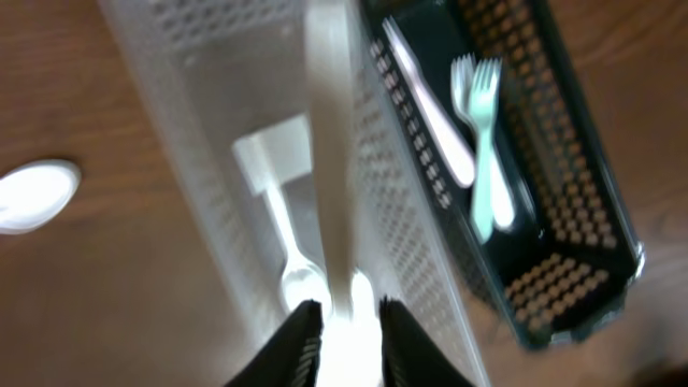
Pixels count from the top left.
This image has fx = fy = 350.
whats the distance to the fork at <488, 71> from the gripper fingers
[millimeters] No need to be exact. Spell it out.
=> two hundred seventy millimetres
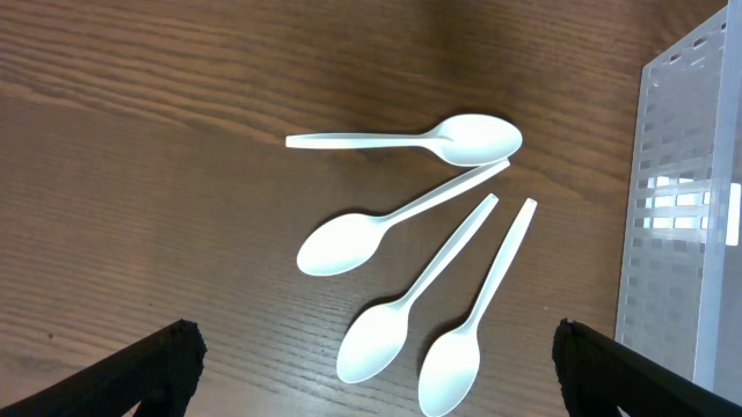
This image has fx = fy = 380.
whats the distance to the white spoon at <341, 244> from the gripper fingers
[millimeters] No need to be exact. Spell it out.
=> one hundred seventy-five millimetres
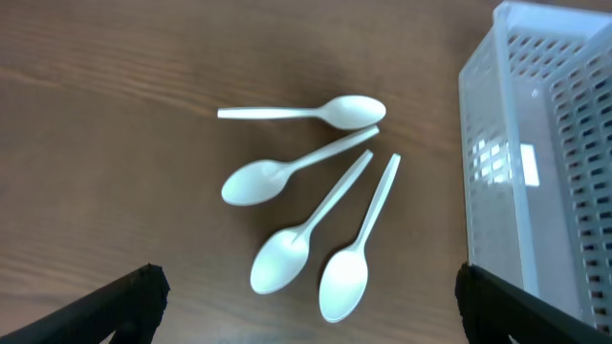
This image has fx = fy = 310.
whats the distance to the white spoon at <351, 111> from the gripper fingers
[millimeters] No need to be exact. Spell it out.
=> two hundred forty-six millimetres
